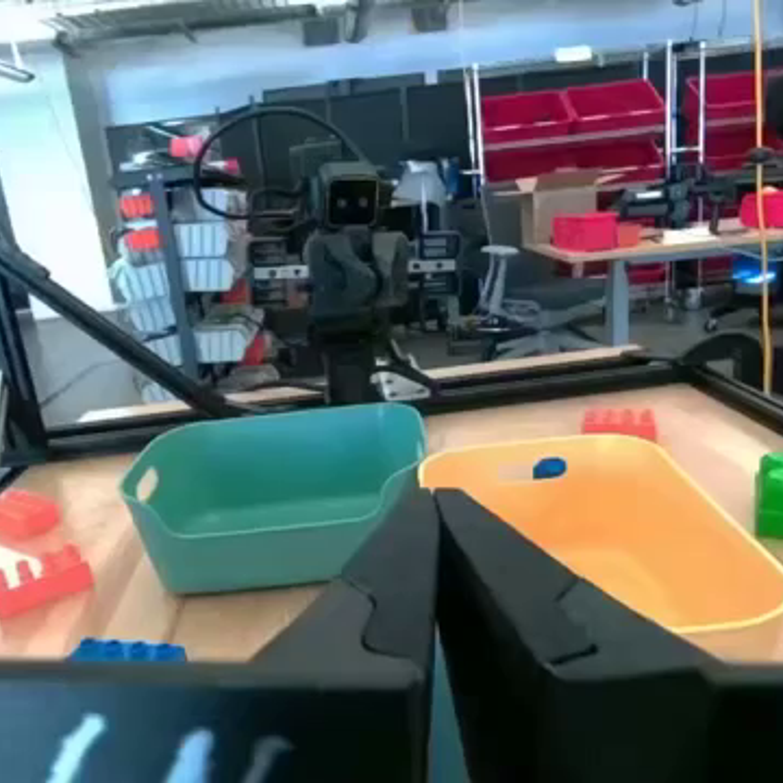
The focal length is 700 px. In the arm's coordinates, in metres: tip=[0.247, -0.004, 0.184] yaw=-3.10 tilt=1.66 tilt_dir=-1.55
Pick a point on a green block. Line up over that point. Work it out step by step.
Green block: at (781, 481)
Spot straight below the gripper: below the picture
Gap right in the picture: about 0.238 m
Gap up in the picture: about 0.307 m
Picture right, in the arm's axes = (cos(yaw), sin(yaw)) = (cos(-3.10), sin(-3.10)) = (-0.999, -0.042)
Picture up, in the arm's axes = (-sin(yaw), cos(yaw)) = (0.042, -0.999)
Move = gap right * picture right + gap up * picture up = 0.238 * (-0.999, -0.042) + 0.307 * (0.042, -0.999) = (-0.225, -0.317) m
Target = tip + move = (0.247, -0.004) + (-0.225, -0.317) = (0.022, -0.321) m
Length of the move = sqrt((-0.225)^2 + (-0.317)^2) = 0.389 m
Lined up before moving (within 0.02 m)? 0.389 >= 0.02, so no
